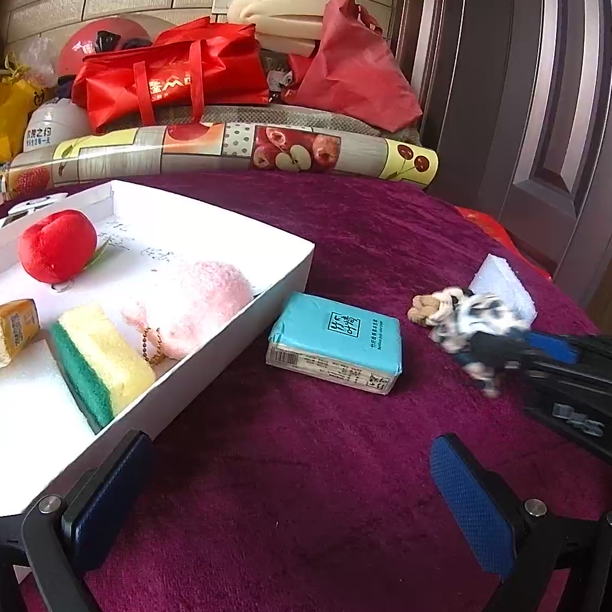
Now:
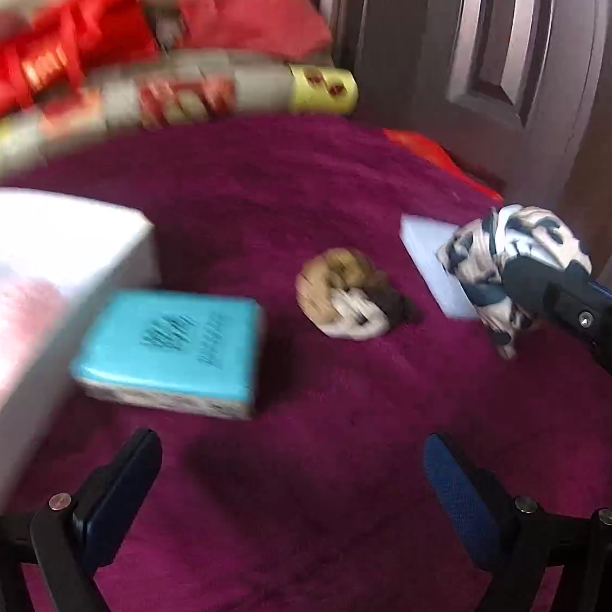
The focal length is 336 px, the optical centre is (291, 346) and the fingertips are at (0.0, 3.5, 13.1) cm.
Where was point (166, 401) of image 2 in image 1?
[335, 371]
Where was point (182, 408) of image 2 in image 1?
[346, 378]
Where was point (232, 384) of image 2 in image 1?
[393, 364]
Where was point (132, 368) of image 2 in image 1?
[319, 342]
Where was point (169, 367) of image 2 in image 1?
[347, 345]
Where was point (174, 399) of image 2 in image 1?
[346, 369]
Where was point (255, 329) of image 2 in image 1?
[400, 333]
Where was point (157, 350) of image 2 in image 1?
[335, 333]
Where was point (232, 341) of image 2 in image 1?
[389, 336]
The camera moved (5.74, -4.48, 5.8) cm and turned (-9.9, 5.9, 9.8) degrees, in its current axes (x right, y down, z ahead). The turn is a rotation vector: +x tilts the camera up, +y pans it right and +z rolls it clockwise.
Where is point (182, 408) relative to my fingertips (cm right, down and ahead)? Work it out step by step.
Match in image 1: (346, 378)
Lens distortion: small
Corrected for the turn = (346, 378) rotated by (9.9, -5.9, -9.8) degrees = (311, 313)
Disparity in x = 311 - 182 = 129 px
Pixels from centre = 311 - 291 = 20 px
Depth = (focal length · move right - pixels from centre · move ahead) / disparity = (336 · 5.74 - 20 · 5.8) / 129 = (1928.64 - 116) / 129 = 1812.64 / 129 = 14.1 cm
Right of the camera ≈ -4.8 cm
Down from the camera ≈ 2.7 cm
Offset = (right, down, depth) - fingertips = (-4.8, 2.7, 14.1) - (0.0, 3.5, 13.1) = (-4.8, -0.8, 1.0) cm
Between the fingers? maybe
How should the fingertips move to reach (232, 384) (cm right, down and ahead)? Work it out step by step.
Match in image 1: (393, 364)
Lens distortion: small
Corrected for the turn = (393, 364) rotated by (9.9, -5.9, -9.8) degrees = (354, 292)
Disparity in x = 354 - 232 = 122 px
Pixels from centre = 354 - 291 = 63 px
Depth = (focal length · move right - pixels from centre · move ahead) / disparity = (336 · 5.74 - 63 · 5.8) / 122 = (1928.64 - 365.4) / 122 = 1563.24 / 122 = 12.8 cm
Right of the camera = (x - centre x) · depth / focal length = (232 - 291) · 12.8 / 336 = -2.2 cm
Down from the camera = (y - centre y) · depth / focal length = (384 - 346) · 12.8 / 336 = 1.4 cm
Offset = (right, down, depth) - fingertips = (-2.2, 1.4, 12.8) - (0.0, 3.5, 13.1) = (-2.2, -2.1, -0.3) cm
Between the fingers? no
